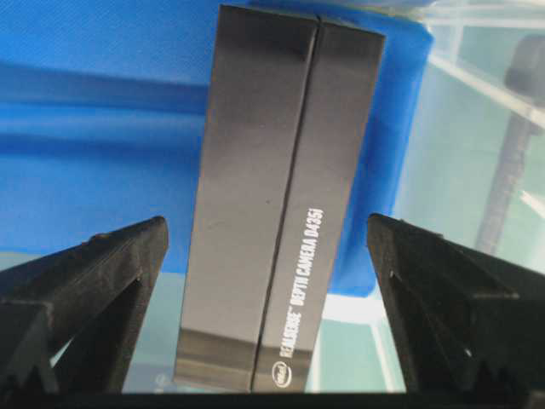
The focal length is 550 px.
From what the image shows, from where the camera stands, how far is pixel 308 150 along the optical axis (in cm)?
18.1

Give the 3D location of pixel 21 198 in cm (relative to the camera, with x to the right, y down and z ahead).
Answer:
(-13.0, -0.6, 29.0)

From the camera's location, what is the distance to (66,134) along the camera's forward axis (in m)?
0.279

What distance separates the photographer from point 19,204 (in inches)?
11.46

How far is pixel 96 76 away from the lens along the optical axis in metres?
0.267

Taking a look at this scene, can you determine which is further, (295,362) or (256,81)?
(295,362)

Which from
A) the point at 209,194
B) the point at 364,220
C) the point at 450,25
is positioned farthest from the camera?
the point at 364,220

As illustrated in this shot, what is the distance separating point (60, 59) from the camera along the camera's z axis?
0.264m

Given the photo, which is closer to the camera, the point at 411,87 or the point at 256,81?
the point at 256,81

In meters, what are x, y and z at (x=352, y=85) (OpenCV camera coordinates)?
(0.026, -0.039, 0.174)

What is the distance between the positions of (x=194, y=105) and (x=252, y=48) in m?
0.104

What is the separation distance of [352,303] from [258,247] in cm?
13.4

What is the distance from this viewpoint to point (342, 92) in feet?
0.573

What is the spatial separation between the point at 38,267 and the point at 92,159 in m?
0.184

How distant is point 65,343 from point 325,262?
4.41 inches

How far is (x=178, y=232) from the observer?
0.293m

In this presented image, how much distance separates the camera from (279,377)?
0.694 ft

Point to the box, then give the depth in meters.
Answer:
(272, 170), 0.184 meters
